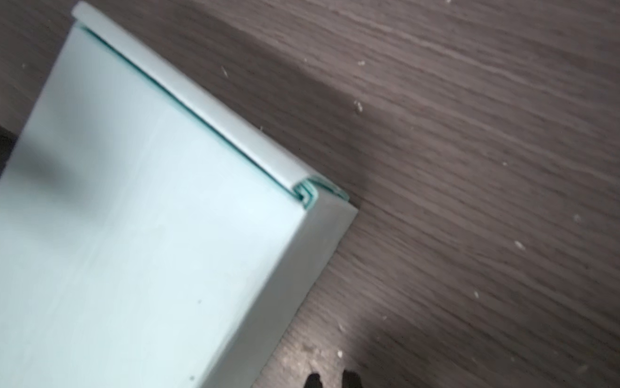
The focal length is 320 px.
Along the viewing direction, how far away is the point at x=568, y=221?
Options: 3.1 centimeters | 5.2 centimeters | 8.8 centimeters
8.8 centimeters
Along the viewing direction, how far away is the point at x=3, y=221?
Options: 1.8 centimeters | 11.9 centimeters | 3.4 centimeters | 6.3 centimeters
11.9 centimeters
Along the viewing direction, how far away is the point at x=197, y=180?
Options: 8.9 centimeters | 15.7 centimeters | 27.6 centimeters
8.9 centimeters
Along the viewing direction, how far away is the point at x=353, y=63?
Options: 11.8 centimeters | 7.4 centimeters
11.8 centimeters
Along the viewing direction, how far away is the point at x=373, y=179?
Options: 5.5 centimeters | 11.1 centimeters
11.1 centimeters
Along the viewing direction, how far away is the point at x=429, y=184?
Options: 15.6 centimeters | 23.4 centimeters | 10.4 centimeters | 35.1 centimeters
10.4 centimeters
